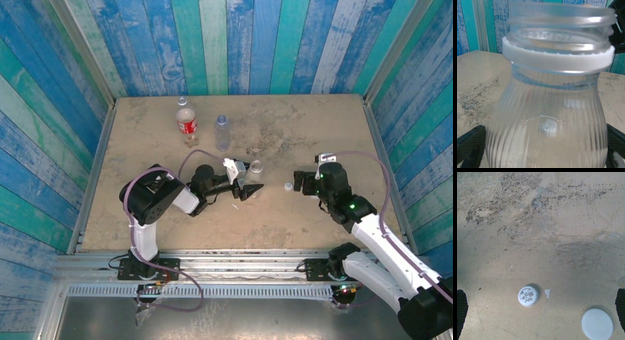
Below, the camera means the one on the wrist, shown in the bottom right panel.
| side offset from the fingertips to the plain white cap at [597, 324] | Right by 7.6 centimetres. |
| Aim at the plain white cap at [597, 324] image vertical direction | Down. |
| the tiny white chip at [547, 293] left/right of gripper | Right. |
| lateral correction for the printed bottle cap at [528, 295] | Left by 1.9 centimetres. |
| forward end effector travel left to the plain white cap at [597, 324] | 6.4 centimetres. |
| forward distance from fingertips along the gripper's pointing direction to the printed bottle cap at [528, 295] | 9.6 centimetres. |
